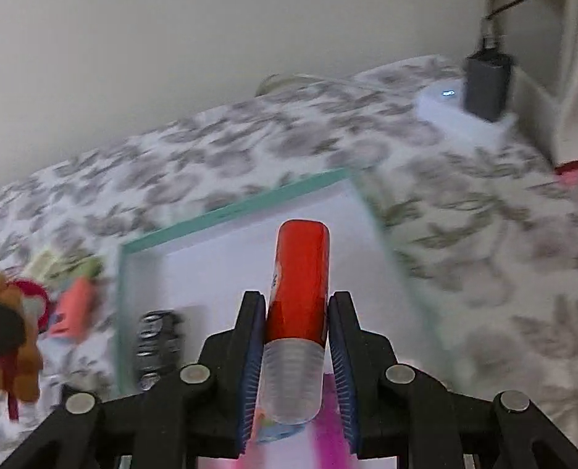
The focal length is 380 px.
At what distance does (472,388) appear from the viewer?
226 mm

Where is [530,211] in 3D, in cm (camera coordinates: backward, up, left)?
(-30.1, 1.7, -22.4)

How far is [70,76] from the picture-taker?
1.569ft

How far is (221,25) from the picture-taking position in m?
0.463

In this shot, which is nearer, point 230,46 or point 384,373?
point 384,373

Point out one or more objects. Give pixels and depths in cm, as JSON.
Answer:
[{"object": "glue stick", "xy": [299, 311], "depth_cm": 11.8}, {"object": "charger", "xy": [488, 79], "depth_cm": 31.0}]

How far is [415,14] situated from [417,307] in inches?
17.70

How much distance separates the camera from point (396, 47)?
51.4 cm

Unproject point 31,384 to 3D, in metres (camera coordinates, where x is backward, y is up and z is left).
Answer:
(-0.114, -0.060, 0.099)

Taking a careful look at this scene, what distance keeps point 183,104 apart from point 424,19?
0.395m

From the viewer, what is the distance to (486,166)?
0.347 meters

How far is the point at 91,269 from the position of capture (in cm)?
36.9

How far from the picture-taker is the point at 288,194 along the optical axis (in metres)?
0.354

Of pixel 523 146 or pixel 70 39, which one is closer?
pixel 523 146

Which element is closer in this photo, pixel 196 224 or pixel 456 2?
pixel 196 224

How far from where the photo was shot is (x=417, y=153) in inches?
14.95

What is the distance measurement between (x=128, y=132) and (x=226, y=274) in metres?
0.366

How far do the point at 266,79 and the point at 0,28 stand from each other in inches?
17.39
